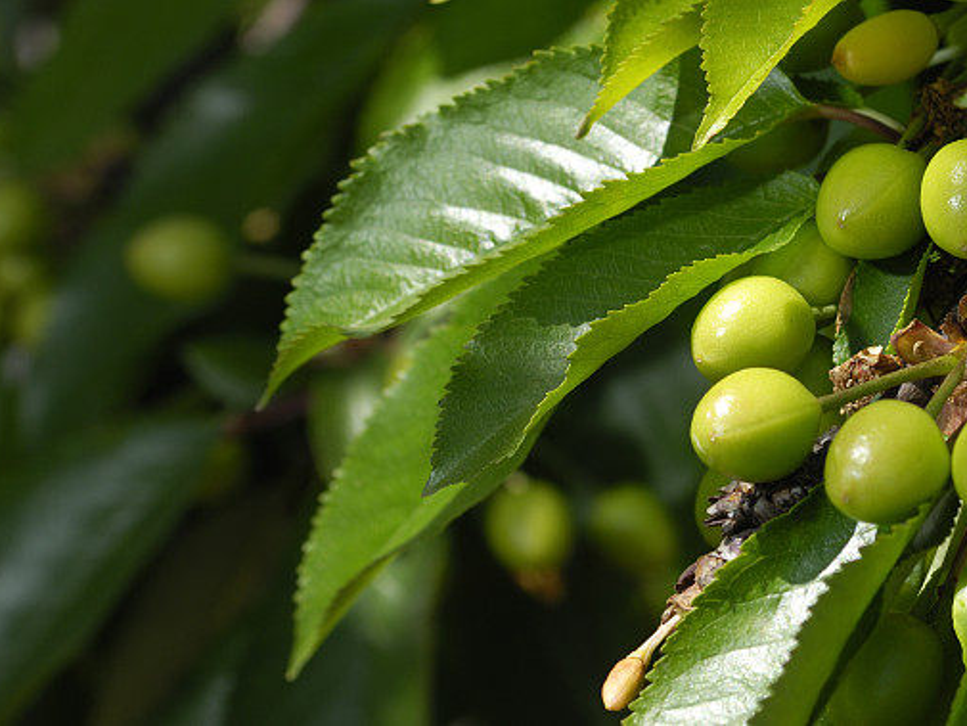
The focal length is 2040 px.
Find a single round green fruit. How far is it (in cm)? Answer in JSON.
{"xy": [755, 426], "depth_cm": 20.0}
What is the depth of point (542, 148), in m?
0.23
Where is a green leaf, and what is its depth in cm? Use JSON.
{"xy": [496, 190], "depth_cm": 23.5}
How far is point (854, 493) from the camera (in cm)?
19.3
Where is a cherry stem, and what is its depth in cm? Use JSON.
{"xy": [900, 378], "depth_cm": 20.4}
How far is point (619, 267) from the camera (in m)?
0.22
